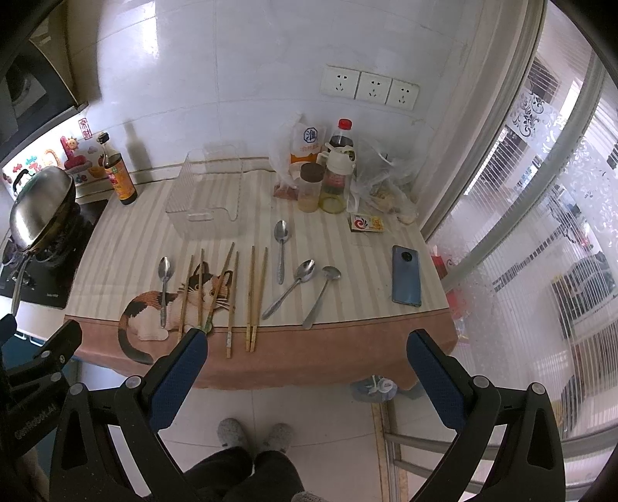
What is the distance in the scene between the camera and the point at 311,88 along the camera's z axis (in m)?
0.469

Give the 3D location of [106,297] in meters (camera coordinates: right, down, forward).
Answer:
(-0.469, 0.082, 0.397)

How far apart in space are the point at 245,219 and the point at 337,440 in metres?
1.038

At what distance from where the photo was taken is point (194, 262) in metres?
0.480

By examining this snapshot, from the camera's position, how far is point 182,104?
1.461 ft

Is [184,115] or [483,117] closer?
[483,117]

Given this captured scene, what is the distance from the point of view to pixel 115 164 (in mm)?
438

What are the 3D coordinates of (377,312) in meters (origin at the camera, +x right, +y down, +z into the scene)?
(0.138, 0.104, 0.464)

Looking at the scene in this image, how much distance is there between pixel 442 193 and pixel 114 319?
2.966ft

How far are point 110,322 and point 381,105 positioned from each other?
2.764 ft

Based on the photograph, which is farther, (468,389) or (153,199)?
(153,199)

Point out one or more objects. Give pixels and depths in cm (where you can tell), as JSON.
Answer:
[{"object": "cat-print cloth", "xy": [367, 355], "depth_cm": 41.4}, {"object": "clear plastic bin", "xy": [207, 193]}, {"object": "dark sauce bottle", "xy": [118, 174], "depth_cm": 46.2}, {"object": "blue phone", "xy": [406, 276], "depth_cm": 51.2}]

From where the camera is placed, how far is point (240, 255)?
50.5cm

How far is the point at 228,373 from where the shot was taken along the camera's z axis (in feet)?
1.234

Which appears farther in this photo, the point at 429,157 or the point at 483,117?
the point at 429,157

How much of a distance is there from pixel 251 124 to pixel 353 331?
56.0 cm

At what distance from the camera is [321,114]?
53.8 centimetres

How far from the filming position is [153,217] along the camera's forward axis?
0.533m
